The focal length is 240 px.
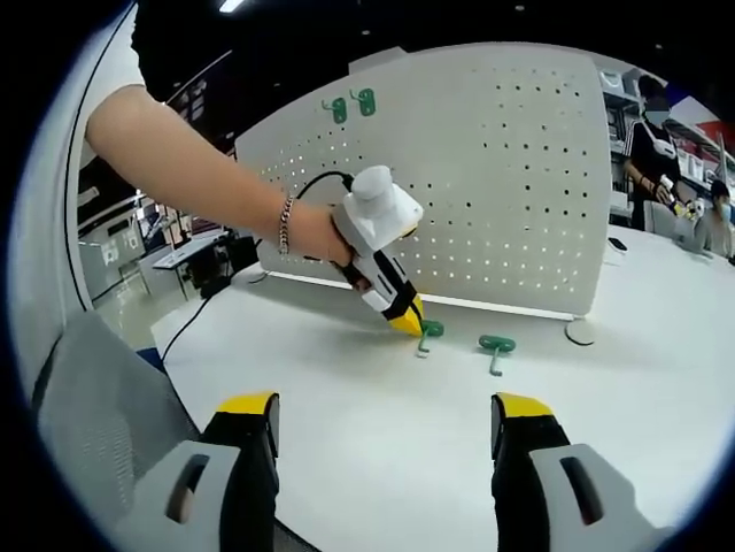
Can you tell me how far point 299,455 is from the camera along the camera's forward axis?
0.170m

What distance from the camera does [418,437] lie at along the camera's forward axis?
0.181m

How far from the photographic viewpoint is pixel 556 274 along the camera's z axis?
26.5 centimetres

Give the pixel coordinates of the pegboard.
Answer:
(517,196)

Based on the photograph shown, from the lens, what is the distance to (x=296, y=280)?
540mm

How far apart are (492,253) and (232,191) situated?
31.6 centimetres

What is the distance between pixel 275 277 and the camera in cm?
57.7

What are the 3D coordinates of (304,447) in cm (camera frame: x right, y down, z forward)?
(-7.0, 15.1, 17.8)

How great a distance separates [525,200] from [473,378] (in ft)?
0.716

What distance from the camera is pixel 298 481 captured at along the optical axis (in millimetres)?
145

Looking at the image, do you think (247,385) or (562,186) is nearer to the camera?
(562,186)

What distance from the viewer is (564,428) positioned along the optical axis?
0.144m

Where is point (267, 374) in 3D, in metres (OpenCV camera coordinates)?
(-0.146, 0.117, 0.271)

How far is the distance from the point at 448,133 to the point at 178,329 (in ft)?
2.038

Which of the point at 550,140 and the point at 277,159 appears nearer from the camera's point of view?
the point at 550,140

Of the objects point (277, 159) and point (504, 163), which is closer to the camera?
point (504, 163)

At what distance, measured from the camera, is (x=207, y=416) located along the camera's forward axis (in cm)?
20.1

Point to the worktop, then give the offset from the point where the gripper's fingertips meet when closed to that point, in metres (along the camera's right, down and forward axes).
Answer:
(379, 460), offset (-0.013, 0.093, 0.036)

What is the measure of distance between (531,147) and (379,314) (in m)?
0.317
